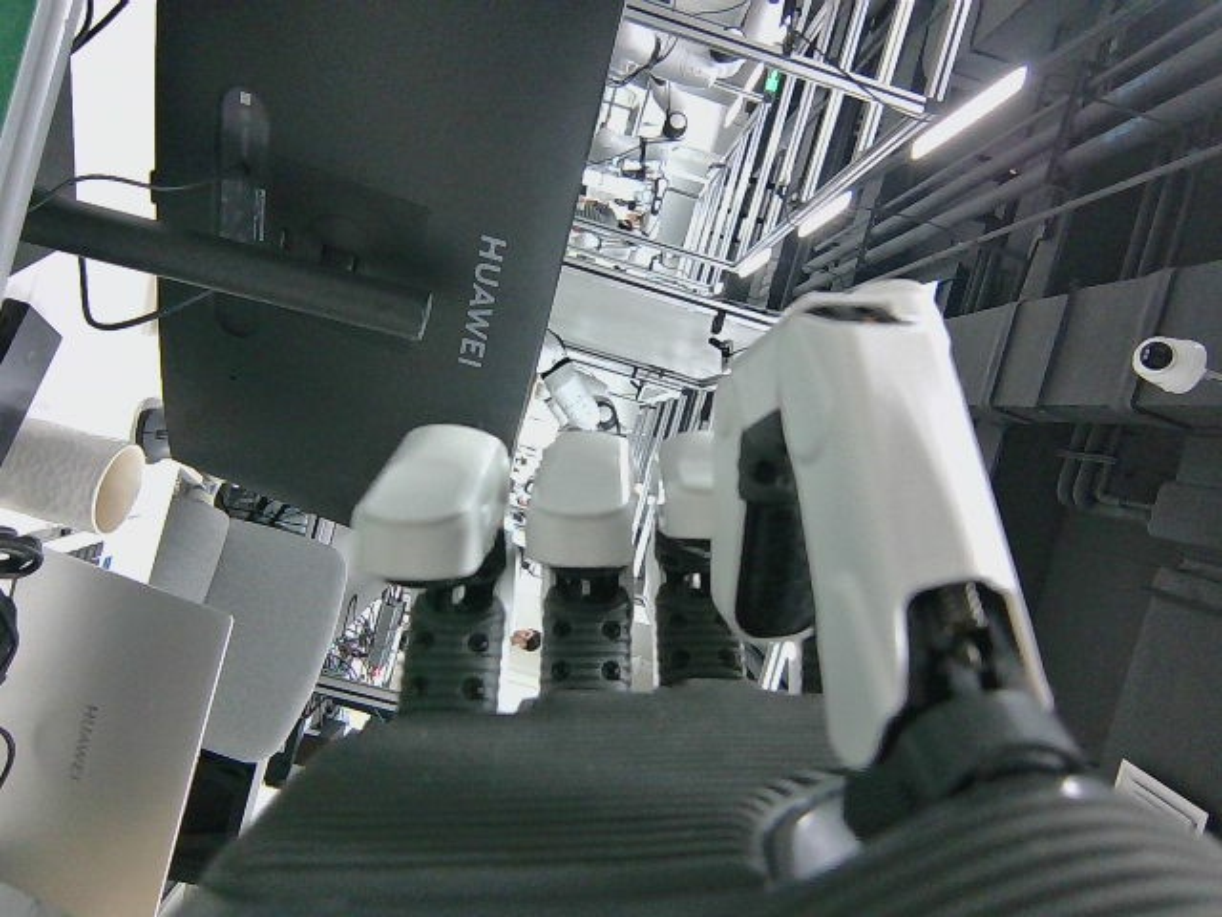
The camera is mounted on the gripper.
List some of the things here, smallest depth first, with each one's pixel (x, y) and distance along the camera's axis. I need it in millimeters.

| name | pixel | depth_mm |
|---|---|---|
| black Huawei monitor | [438, 148] | 615 |
| white paper cup | [50, 472] | 744 |
| silver Huawei laptop | [107, 692] | 802 |
| gray office chair | [283, 591] | 1785 |

